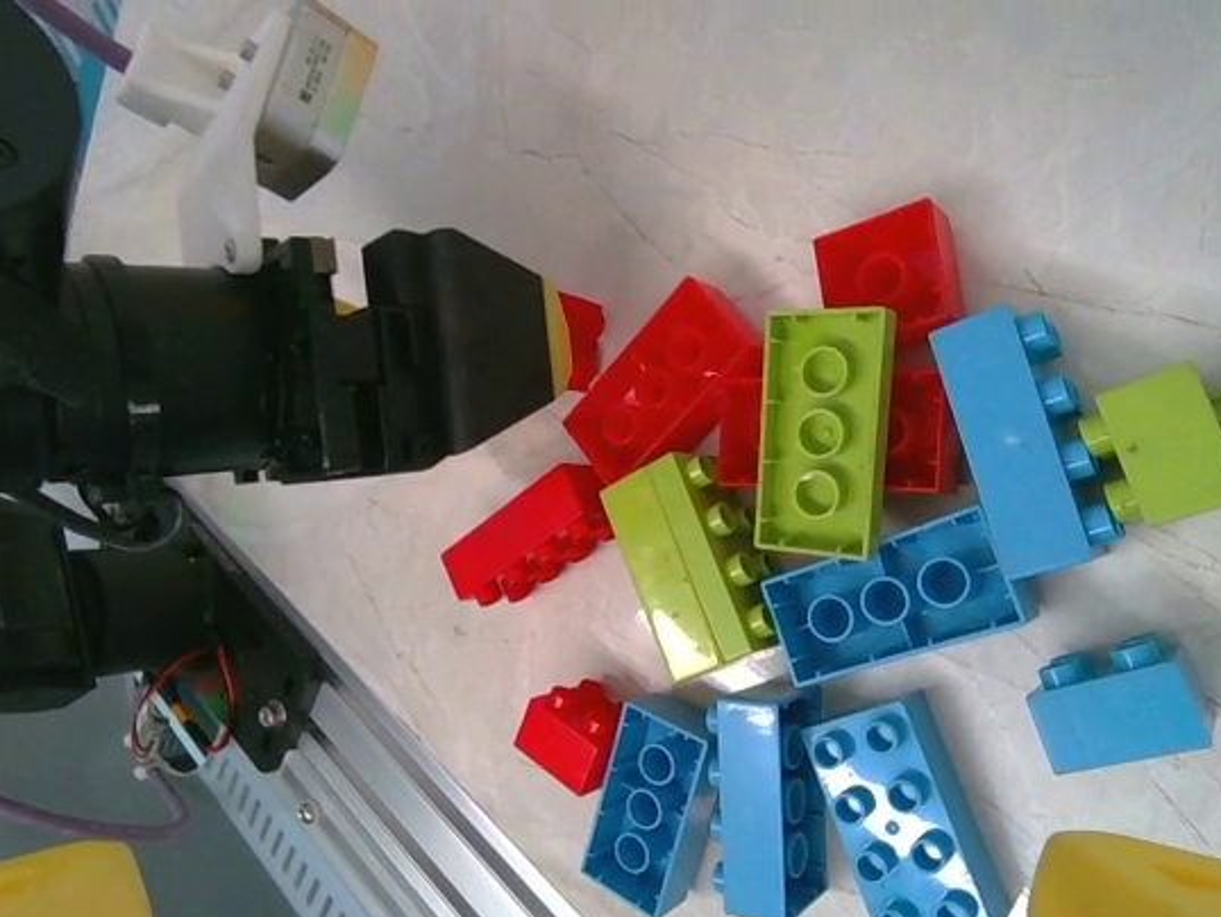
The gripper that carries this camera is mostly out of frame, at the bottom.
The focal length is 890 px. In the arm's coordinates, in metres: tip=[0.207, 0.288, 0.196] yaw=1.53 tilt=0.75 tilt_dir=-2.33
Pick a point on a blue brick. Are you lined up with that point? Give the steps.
Blue brick: pixel (911, 838)
Spot straight below the gripper: (974, 677)
Gap right in the picture ≈ -0.013 m
Gap up in the picture ≈ -0.042 m
Picture right, in the arm's axes = (cos(yaw), sin(yaw)) = (cos(1.53), sin(1.53)) = (0.041, 0.999)
Picture up, in the arm's axes = (-sin(yaw), cos(yaw)) = (-0.999, 0.041)
Move = gap right × picture right + gap up × picture up = -0.013 × (0.041, 0.999) + (-0.042) × (-0.999, 0.041) = (0.041, -0.015) m
Target = tip + move = (0.207, 0.288) + (0.041, -0.015) = (0.248, 0.273) m
Distance to move = √(0.041² + (-0.015)²) = 0.044 m
Lined up (within 0.02 m)? 0.044 ≥ 0.02, so no
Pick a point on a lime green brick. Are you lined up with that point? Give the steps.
Lime green brick: pixel (831, 357)
Spot straight below the gripper: (974, 677)
Gap right in the picture ≈ -0.027 m
Gap up in the picture ≈ 0.086 m
Picture right, in the arm's axes = (cos(yaw), sin(yaw)) = (cos(1.53), sin(1.53)) = (0.041, 0.999)
Picture up, in the arm's axes = (-sin(yaw), cos(yaw)) = (-0.999, 0.041)
Move = gap right × picture right + gap up × picture up = -0.027 × (0.041, 0.999) + 0.086 × (-0.999, 0.041) = (-0.087, -0.023) m
Target = tip + move = (0.207, 0.288) + (-0.087, -0.023) = (0.120, 0.265) m
Distance to move = √((-0.087)² + (-0.023)²) = 0.090 m
Lined up (within 0.02 m)? 0.090 ≥ 0.02, so no
